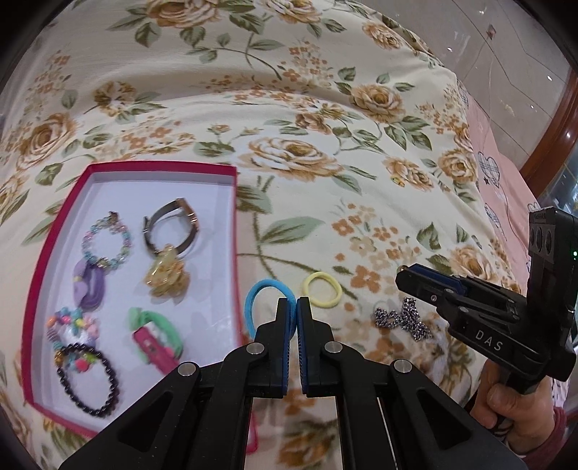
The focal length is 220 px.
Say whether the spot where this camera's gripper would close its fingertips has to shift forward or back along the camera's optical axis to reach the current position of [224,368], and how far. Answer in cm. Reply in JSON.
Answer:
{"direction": "back", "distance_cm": 6.4}

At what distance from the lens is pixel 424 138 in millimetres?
535

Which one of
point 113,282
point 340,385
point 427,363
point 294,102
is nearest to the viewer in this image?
point 340,385

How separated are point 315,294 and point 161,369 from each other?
150mm

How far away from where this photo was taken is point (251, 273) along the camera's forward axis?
20.6 centimetres

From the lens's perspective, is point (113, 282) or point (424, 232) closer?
point (113, 282)

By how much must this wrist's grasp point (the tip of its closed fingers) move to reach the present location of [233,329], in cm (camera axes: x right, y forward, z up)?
(-4.9, 4.1, -3.3)

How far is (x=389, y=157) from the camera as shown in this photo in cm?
44.3

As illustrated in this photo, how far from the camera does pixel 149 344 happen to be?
123mm

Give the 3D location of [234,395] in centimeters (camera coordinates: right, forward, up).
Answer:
(-1.8, 5.5, -4.5)

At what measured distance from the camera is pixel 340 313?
0.201 metres

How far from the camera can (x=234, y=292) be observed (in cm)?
18.1

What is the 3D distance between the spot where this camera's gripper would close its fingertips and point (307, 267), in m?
0.097

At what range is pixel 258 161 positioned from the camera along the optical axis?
0.303 meters

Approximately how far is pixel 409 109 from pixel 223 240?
26.39 inches

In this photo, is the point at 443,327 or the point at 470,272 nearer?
the point at 443,327

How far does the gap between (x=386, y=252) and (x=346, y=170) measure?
0.501ft

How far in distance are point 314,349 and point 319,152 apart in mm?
345

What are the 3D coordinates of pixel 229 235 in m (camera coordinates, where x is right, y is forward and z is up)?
(-0.065, 0.223, 0.013)

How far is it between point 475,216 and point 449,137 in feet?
0.879

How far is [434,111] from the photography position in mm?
512

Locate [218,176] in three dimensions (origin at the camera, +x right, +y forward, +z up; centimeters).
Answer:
(-9.2, 25.6, 8.8)

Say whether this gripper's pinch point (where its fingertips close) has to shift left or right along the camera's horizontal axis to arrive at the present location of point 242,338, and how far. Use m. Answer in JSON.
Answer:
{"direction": "left", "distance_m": 0.040}

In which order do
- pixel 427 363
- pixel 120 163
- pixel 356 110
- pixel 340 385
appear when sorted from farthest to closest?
1. pixel 356 110
2. pixel 120 163
3. pixel 427 363
4. pixel 340 385

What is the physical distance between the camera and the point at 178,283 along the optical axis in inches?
6.64

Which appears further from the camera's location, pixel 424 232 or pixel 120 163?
pixel 424 232

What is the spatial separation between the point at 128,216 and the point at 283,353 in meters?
0.225
